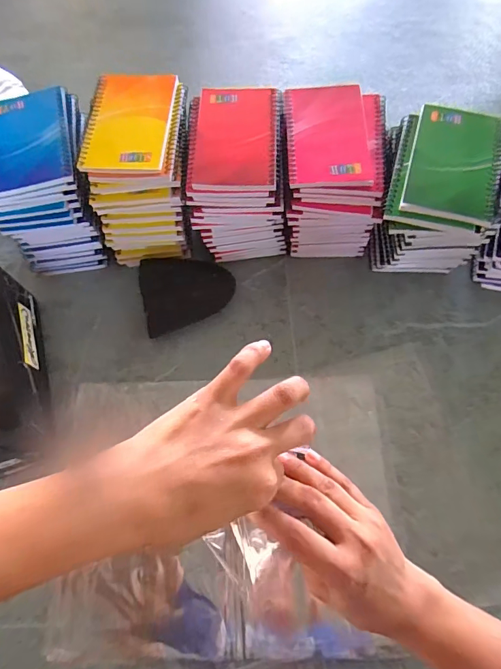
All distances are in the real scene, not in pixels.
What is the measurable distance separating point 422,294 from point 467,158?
0.151m

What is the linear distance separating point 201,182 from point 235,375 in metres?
0.237

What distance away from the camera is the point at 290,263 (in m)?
0.510

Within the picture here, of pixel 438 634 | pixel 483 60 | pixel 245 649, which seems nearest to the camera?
pixel 438 634

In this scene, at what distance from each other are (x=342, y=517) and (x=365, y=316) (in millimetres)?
266

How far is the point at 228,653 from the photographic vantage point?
14.82 inches

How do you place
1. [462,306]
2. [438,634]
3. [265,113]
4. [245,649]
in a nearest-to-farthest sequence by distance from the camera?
[438,634]
[245,649]
[265,113]
[462,306]

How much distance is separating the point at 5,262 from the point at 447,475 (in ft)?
1.880

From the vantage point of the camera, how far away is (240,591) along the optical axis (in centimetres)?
39.8

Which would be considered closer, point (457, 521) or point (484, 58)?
point (457, 521)

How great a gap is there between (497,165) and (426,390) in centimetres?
23.0

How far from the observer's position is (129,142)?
16.17 inches

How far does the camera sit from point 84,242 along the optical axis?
0.485 meters

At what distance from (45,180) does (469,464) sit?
0.514 meters

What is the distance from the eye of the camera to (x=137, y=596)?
390 millimetres

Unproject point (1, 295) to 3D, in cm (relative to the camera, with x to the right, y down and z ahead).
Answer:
(-25.6, -4.0, 42.3)

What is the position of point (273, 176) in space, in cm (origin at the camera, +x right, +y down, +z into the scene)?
(2.3, -15.4, 40.2)

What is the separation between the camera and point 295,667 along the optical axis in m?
0.365

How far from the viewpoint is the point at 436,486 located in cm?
41.1

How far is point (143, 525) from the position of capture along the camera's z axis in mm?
198

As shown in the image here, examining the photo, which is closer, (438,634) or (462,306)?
(438,634)

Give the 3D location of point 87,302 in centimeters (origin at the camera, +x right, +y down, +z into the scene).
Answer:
(-19.8, -3.8, 50.2)
